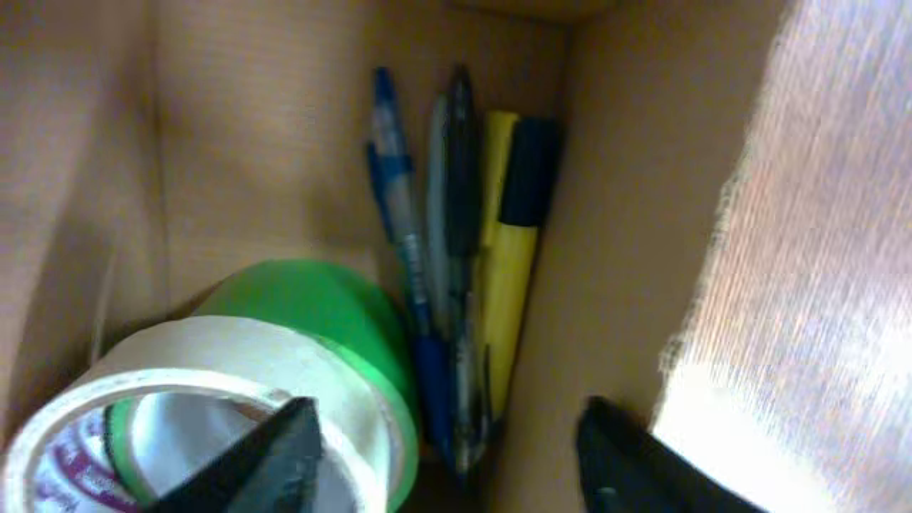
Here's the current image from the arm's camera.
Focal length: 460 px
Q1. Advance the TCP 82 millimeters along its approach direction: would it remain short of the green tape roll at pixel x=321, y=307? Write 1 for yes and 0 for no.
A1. 0

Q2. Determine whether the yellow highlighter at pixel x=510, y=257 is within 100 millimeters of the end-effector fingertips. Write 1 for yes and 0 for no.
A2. 1

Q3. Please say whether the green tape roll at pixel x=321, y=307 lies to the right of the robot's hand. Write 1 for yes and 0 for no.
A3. 0

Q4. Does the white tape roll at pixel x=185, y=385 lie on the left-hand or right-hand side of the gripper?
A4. For the white tape roll at pixel x=185, y=385, it's left.

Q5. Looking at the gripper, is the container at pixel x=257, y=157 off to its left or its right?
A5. Left, judging by the image.

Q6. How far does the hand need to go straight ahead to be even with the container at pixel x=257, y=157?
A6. About 3.4 inches, forward only.

